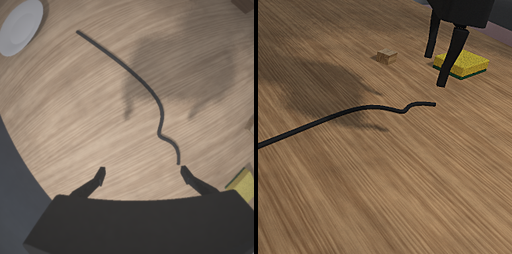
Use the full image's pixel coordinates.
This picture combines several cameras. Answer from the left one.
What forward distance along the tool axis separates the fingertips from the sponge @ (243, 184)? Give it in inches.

2.4 inches.

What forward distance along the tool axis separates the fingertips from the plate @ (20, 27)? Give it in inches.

3.3 inches.

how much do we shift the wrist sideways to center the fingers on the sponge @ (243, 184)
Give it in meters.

Something like 0.248 meters to the right.

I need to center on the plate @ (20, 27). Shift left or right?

Left, as far as I can tell.

